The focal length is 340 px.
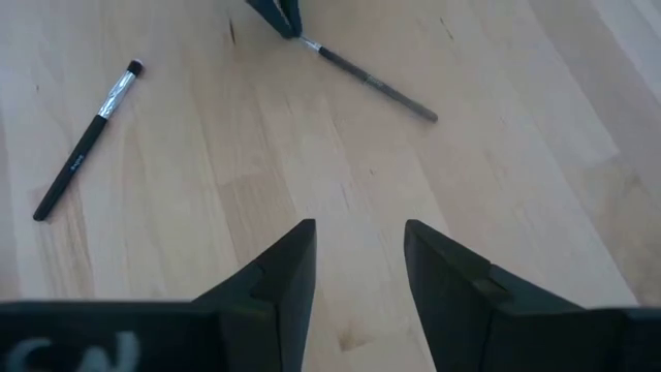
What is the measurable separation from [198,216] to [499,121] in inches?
9.12

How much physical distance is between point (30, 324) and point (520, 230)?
25.4 cm

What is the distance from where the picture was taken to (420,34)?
274 millimetres

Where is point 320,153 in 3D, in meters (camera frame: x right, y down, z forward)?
(-0.007, -0.025, 0.244)

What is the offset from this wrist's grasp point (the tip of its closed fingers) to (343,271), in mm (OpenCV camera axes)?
(-2, 37, 112)

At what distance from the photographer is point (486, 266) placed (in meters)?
0.074

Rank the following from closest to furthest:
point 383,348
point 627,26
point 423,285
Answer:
point 423,285, point 383,348, point 627,26

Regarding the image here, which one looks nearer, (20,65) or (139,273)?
(139,273)

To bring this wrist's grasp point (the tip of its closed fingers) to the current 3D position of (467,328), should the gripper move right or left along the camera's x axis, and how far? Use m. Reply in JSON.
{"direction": "right", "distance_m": 0.017}

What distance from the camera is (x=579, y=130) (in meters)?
0.251

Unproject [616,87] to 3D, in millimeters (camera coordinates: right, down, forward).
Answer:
(226, -79, 262)

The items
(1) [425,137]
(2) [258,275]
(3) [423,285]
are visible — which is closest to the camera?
(2) [258,275]

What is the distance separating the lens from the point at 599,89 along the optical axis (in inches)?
10.29

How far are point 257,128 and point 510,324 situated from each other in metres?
0.223

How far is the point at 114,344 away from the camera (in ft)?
0.113

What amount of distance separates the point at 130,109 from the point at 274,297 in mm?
253

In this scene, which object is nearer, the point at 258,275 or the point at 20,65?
the point at 258,275

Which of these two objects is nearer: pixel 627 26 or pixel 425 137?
pixel 425 137

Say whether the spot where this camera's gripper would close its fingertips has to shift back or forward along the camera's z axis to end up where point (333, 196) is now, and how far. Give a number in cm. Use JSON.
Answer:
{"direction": "forward", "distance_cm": 12.6}

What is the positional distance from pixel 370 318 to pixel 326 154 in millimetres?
116

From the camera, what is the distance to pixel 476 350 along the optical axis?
64 millimetres

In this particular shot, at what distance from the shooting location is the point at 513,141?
24.8 centimetres

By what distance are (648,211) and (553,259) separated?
3.20 inches

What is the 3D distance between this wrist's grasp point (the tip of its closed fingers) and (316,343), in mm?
129

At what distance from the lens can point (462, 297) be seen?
2.70 inches

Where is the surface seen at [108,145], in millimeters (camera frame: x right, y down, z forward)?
(-165, -31, 245)

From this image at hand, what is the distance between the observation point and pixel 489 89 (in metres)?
0.260
